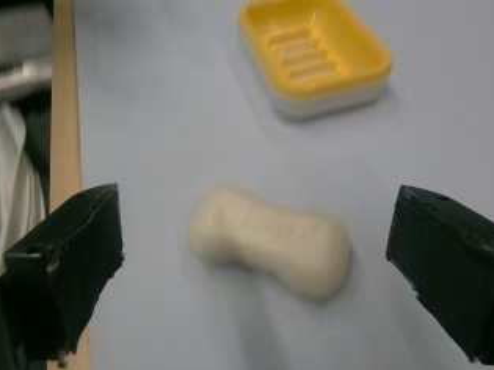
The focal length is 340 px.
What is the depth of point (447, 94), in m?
0.278
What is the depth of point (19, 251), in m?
0.061
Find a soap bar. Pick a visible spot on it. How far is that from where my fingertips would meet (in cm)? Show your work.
Where the fingertips would meet: pixel (247, 207), depth ≈ 11.2 cm
Soap bar: pixel (270, 240), depth ≈ 18.7 cm
Ahead = object depth - fingertip depth = 18.7 - 11.2 = 7.5 cm
Right of the fingertips ≈ 1.8 cm
Down from the fingertips ≈ 2.2 cm
Straight-line distance = √(ahead² + right² + down²) = √(7.5² + 1.8² + 2.2²) = 8.0 cm
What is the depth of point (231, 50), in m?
0.328
